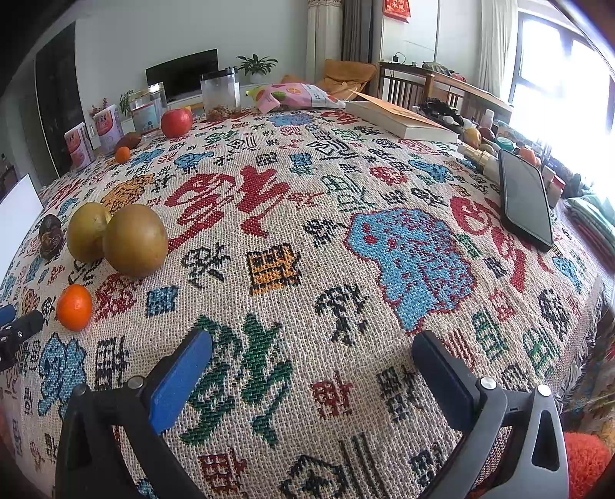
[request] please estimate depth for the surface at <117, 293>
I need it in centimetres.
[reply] It's 12 cm away.
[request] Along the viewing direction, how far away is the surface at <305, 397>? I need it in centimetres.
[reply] About 9 cm from the camera.
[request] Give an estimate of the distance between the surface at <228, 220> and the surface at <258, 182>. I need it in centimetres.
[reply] 6 cm or so.
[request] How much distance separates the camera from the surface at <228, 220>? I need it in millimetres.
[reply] The surface at <228, 220> sits about 174 mm away.
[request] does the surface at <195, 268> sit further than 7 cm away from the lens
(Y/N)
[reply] Y
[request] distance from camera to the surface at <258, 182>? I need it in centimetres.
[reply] Depth: 21 cm.
